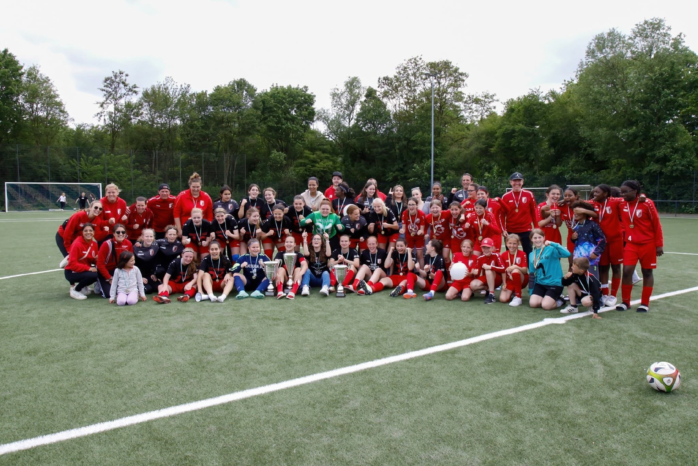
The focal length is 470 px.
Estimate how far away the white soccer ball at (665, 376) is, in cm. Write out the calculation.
Edge pixels: (646, 376), (680, 376)
Physical span ≈ 27.4 cm
Span in pixels = 680 − 646 = 34 px
Depth = focal length × physical span / span in pixels = 470 × 27.4 / 34 = 378.8 cm
